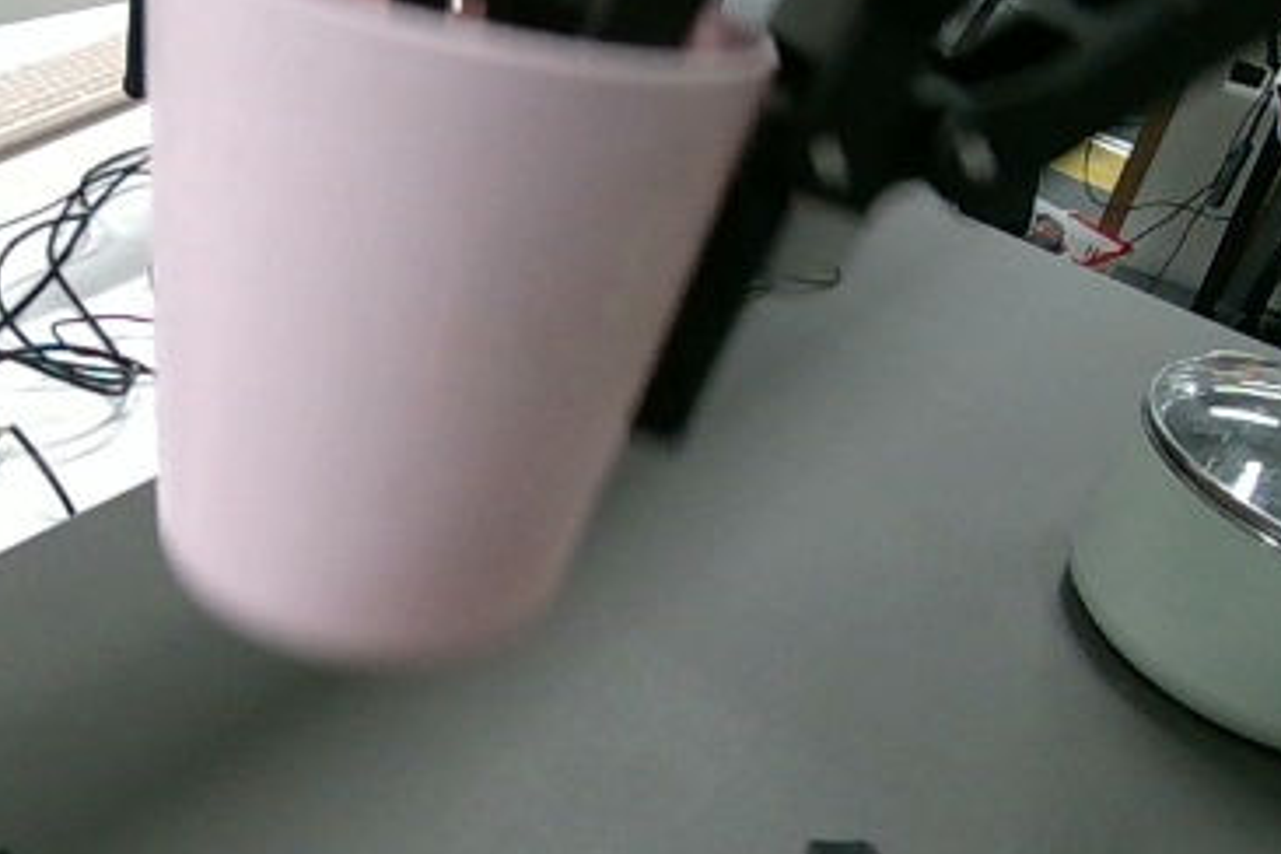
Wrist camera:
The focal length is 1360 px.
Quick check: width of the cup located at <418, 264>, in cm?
6.9cm
